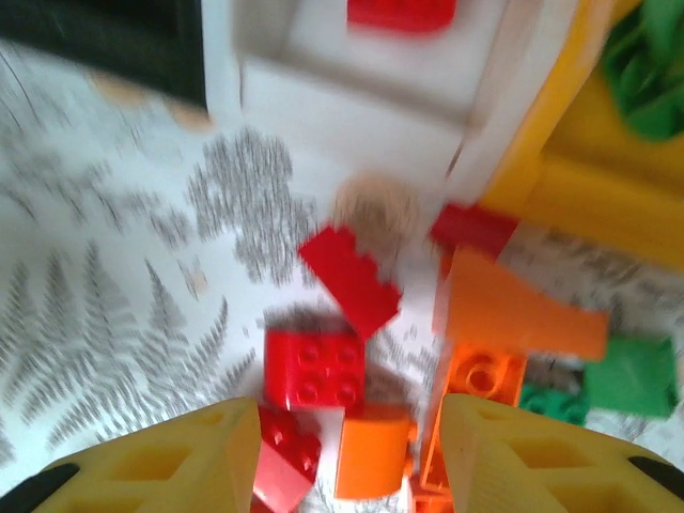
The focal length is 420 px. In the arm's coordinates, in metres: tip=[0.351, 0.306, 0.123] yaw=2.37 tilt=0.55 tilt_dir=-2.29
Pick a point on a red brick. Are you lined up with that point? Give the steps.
Red brick: pixel (313, 370)
Going straight down, the gripper lands at: (355, 361)
Offset right in the picture ≈ -0.018 m
Offset up in the picture ≈ -0.003 m
Picture right, in the arm's axes = (cos(yaw), sin(yaw)) = (cos(2.37), sin(2.37)) = (-0.717, 0.697)
Picture up, in the arm's axes = (-sin(yaw), cos(yaw)) = (-0.697, -0.717)
Move = offset right × picture right + offset up × picture up = -0.018 × (-0.717, 0.697) + (-0.003) × (-0.697, -0.717) = (0.015, -0.010) m
New position = tip + move = (0.351, 0.306) + (0.015, -0.010) = (0.366, 0.296) m
Distance to move = √(0.015² + (-0.010)²) = 0.018 m
Lined up (within 0.02 m)? 0.018 < 0.02, so yes
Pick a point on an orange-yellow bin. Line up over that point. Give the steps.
Orange-yellow bin: pixel (599, 171)
Going straight down, the gripper lands at: (355, 361)
Offset right in the picture ≈ 0.096 m
Offset up in the picture ≈ 0.074 m
Picture right, in the arm's axes = (cos(yaw), sin(yaw)) = (cos(2.37), sin(2.37)) = (-0.717, 0.697)
Picture up, in the arm's axes = (-sin(yaw), cos(yaw)) = (-0.697, -0.717)
Move = offset right × picture right + offset up × picture up = 0.096 × (-0.717, 0.697) + 0.074 × (-0.697, -0.717) = (-0.120, 0.014) m
New position = tip + move = (0.351, 0.306) + (-0.120, 0.014) = (0.231, 0.320) m
Distance to move = √((-0.120)² + 0.014²) = 0.121 m
Lined up before moving (within 0.02 m)? 0.121 ≥ 0.02, so no
